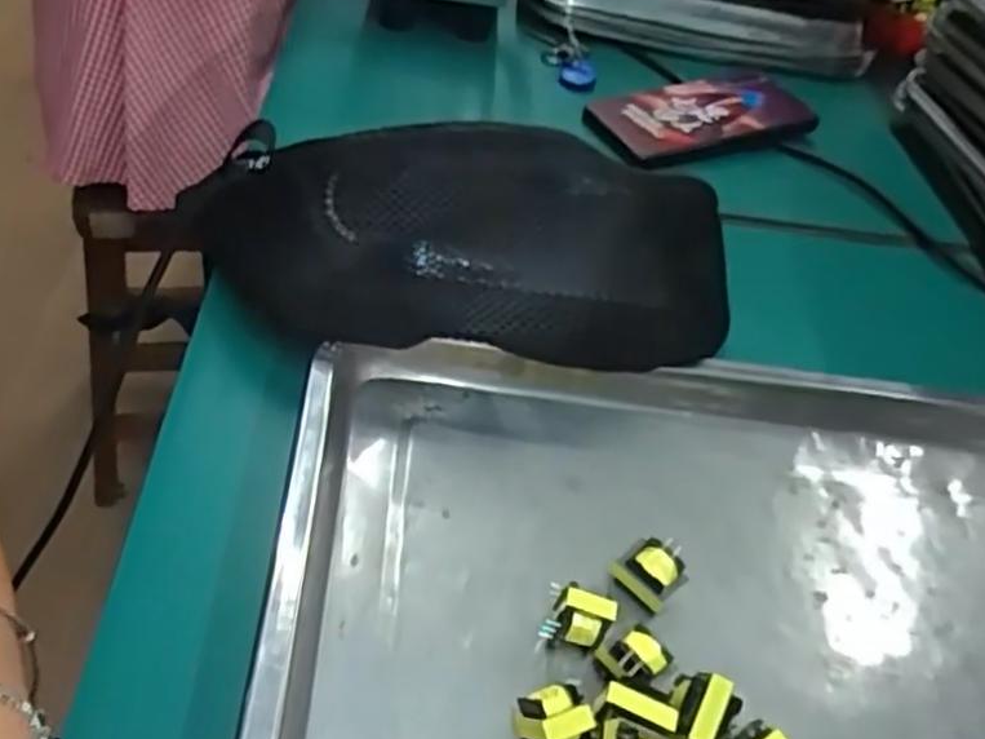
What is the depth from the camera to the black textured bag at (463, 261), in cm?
41.6
